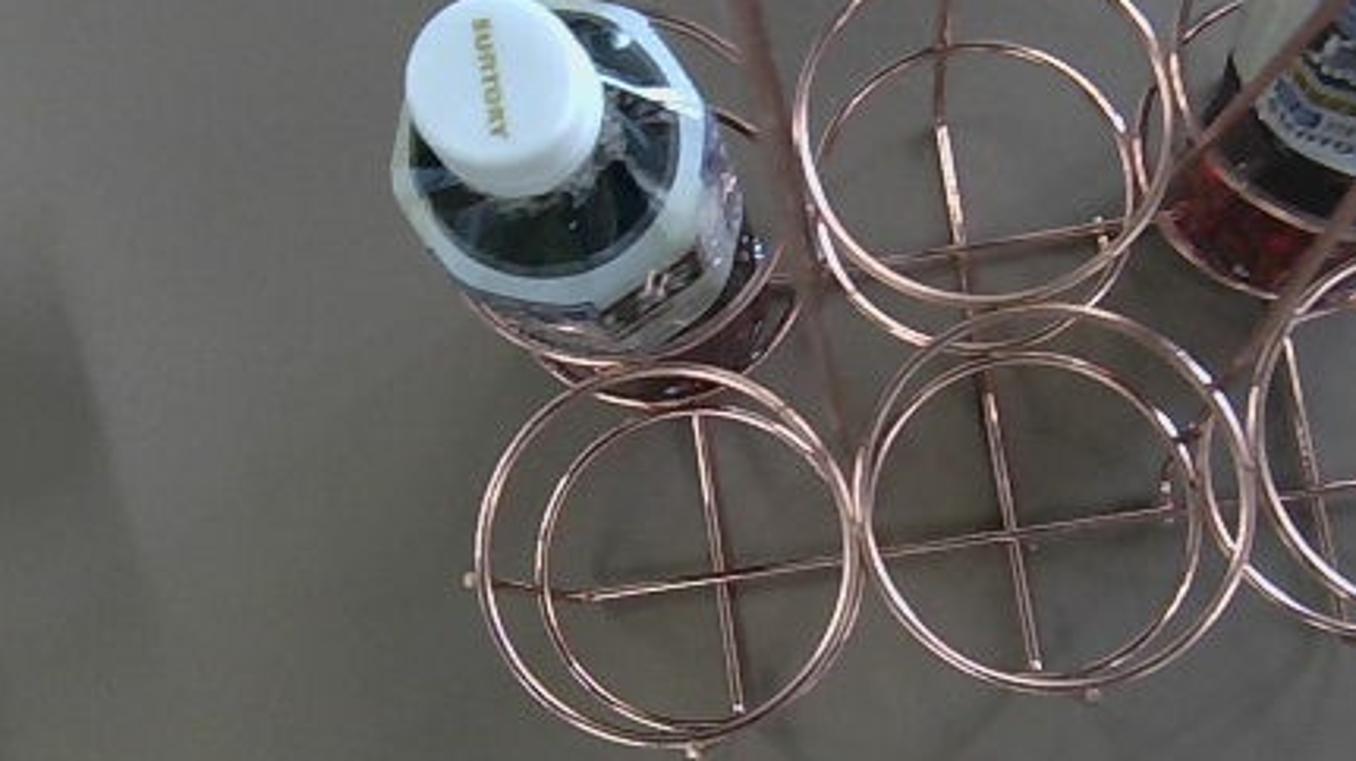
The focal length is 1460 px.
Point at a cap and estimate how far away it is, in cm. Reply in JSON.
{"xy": [504, 92], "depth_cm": 22.5}
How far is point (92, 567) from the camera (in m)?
0.436
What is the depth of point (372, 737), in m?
0.423
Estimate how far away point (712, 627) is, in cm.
41.8
